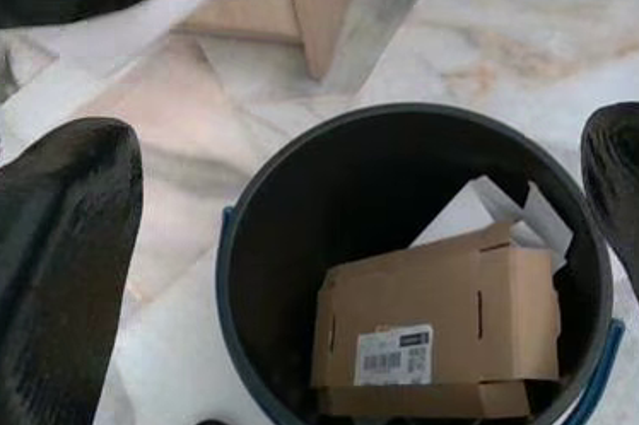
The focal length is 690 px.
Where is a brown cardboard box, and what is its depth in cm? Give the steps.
Pixel: (436, 328)
Edges: (435, 241), (435, 417)
Apparent span = 417 - 241 = 176 px
Actual span ≈ 15.4 cm
Depth = focal length · actual span / apparent span = 690 · 15.4 / 176 = 60.4 cm
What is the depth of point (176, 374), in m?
0.79
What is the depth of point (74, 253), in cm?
7.2
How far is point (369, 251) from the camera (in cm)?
72.9
